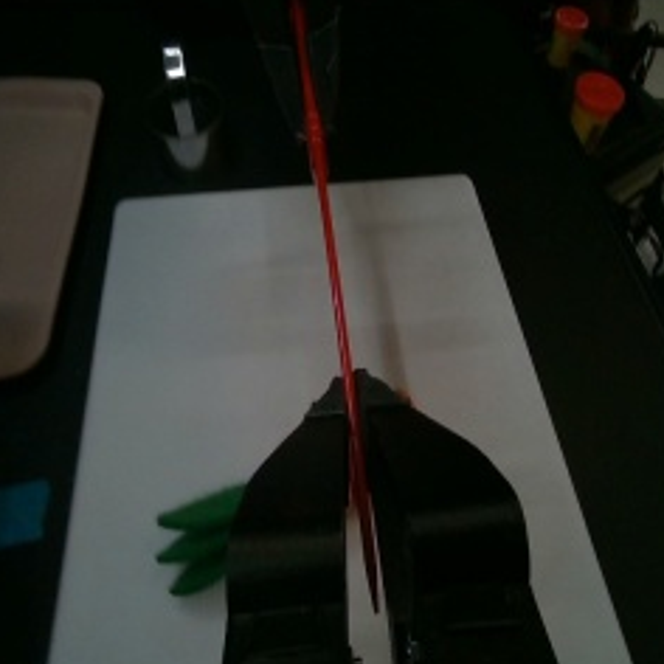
So how far away from us is point (251,324) in this picture? No need to be exact. Answer: ~0.28 metres
Estimate how far point (583,603) lies from point (251,324) in the physical scene. No need to be exact. Answer: ~0.22 metres
Need to know if point (651,499) is further from the camera than point (249,558). Answer: yes
Compute the depth of point (400,218) in camera coordinates. No need to be exact. Answer: ~0.33 metres
What distance separates point (583,603) from the camera? No need to be exact. Answer: ~0.22 metres
How far is it from point (651,499) over to point (246,468)? No need to be exact. Answer: ~0.23 metres
Between point (249,558) and point (400,218), what's the distance? No need to be exact. Answer: ~0.28 metres
